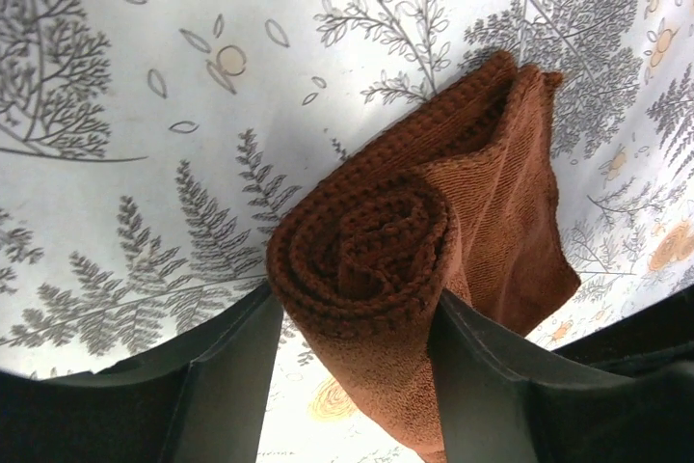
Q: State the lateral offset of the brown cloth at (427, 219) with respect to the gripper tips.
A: Maybe 0.025 m to the right.
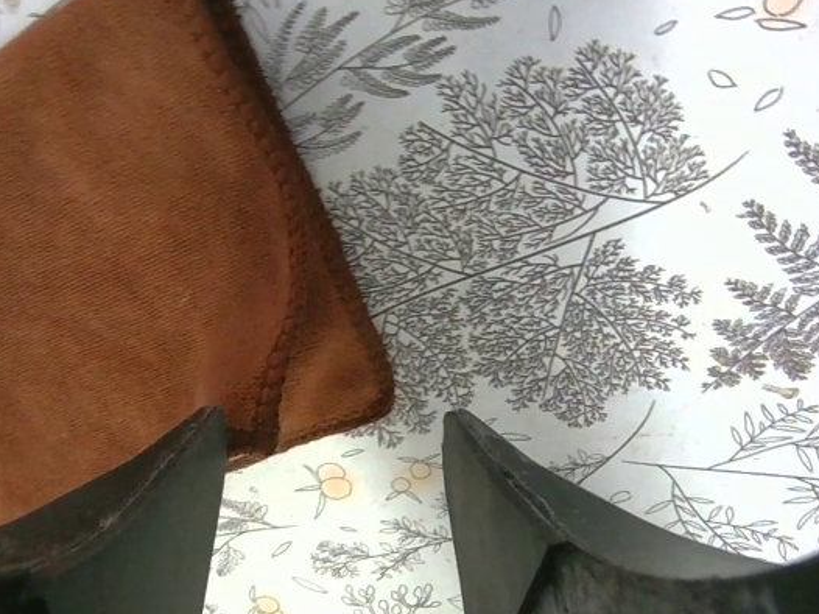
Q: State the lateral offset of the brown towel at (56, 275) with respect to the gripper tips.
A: Maybe 0.088 m to the left.
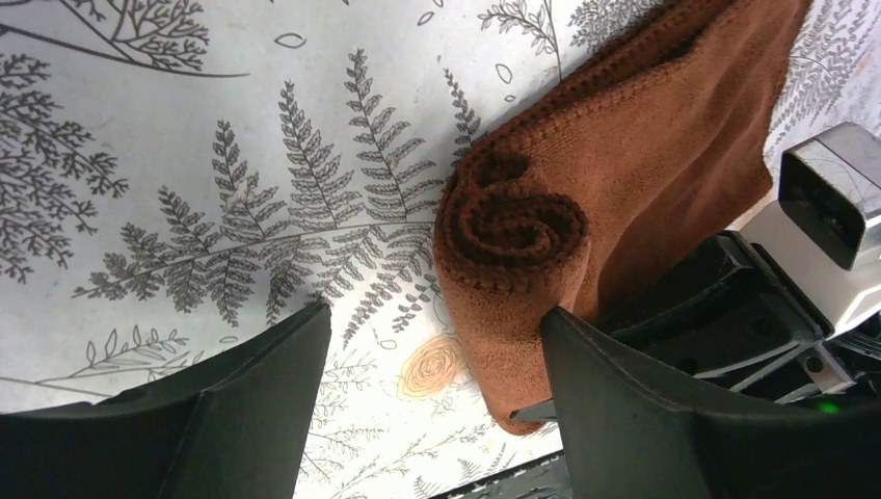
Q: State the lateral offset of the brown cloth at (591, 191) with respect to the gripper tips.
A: Maybe 0.063 m to the right.
